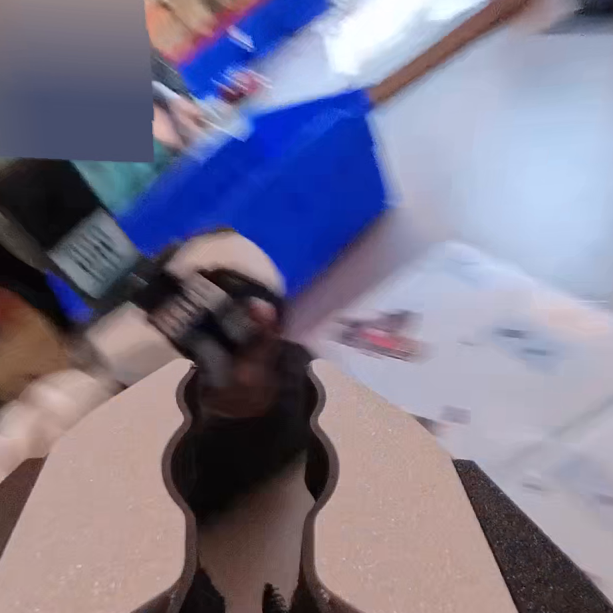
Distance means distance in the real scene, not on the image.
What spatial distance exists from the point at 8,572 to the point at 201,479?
9.86 inches

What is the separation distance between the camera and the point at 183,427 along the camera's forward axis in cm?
9.8

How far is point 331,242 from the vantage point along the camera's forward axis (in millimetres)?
484

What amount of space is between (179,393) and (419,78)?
2.440ft

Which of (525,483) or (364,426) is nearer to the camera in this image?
(364,426)

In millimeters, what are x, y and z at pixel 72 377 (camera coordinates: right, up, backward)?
(-163, -51, -352)

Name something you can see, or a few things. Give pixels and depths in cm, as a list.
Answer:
- sub-assembly (177, 308): 26.6 cm

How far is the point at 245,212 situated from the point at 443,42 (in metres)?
0.466

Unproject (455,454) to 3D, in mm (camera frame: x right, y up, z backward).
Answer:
(71, -75, -261)

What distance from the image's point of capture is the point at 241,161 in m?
0.618

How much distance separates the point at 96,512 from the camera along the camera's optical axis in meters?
0.075

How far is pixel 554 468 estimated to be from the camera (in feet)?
0.766

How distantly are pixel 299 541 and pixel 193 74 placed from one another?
1509mm

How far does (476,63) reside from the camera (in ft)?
2.292

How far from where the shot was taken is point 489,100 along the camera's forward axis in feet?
1.956

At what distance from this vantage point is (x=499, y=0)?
75.6cm

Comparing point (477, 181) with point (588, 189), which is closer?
point (588, 189)

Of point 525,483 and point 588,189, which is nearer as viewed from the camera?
point 525,483
